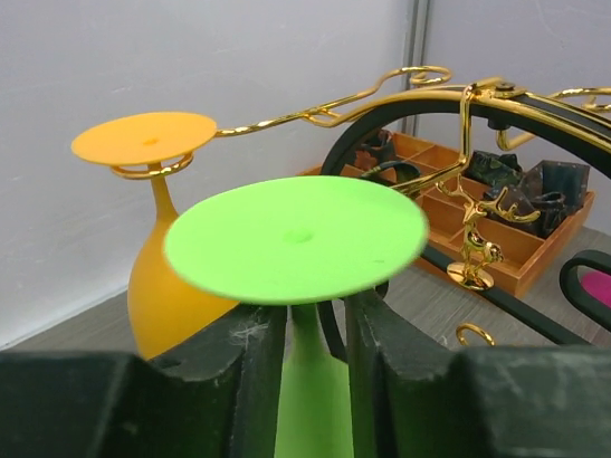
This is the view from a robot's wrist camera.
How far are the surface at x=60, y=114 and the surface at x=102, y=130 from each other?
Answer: 22.7 centimeters
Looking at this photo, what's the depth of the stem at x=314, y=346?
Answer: 13.6 centimeters
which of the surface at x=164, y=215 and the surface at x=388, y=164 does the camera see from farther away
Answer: The surface at x=388, y=164
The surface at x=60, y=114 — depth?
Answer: 42.9 centimeters
